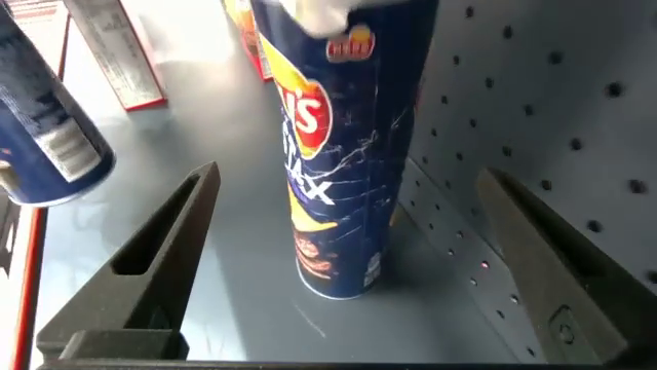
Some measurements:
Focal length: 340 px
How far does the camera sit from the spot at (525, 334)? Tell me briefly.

Maybe 20.7 centimetres.

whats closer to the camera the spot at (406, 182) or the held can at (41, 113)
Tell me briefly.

The held can at (41, 113) is closer.

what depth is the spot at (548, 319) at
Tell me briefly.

The spot at (548, 319) sits about 8.3 centimetres away.

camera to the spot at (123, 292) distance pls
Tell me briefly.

7.1 centimetres.

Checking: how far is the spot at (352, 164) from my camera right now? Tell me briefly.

It's roughly 13.9 centimetres from the lens.

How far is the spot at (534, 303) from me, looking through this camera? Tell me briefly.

About 8.9 centimetres.

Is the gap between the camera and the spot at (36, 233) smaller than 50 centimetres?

Yep

